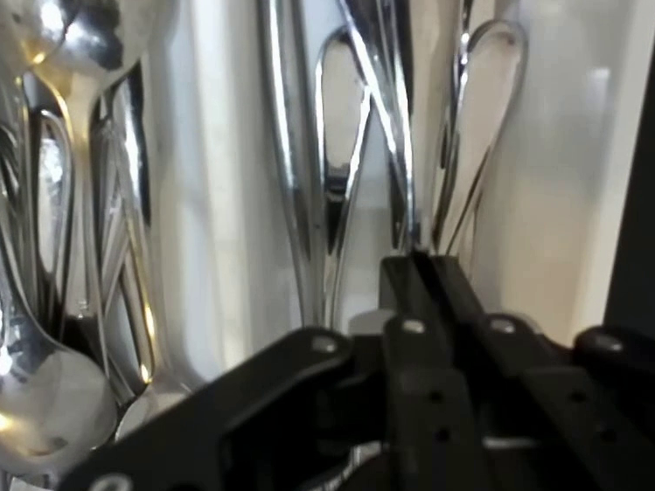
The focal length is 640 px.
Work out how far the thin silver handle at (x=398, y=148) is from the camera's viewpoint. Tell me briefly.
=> Approximately 18.9 centimeters.
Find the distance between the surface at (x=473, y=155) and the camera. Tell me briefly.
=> It's about 19.2 centimeters away.
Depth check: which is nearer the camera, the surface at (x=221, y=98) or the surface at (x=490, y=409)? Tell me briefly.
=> The nearer one is the surface at (x=490, y=409).
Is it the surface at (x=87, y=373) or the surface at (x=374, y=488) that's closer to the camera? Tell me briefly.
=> The surface at (x=374, y=488) sits closer.
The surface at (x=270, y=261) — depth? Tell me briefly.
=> 19.0 centimeters, roughly.
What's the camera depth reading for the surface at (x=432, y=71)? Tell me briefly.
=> I'd estimate 18.2 centimeters.
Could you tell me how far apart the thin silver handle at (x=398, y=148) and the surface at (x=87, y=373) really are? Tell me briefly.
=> About 11.9 centimeters apart.
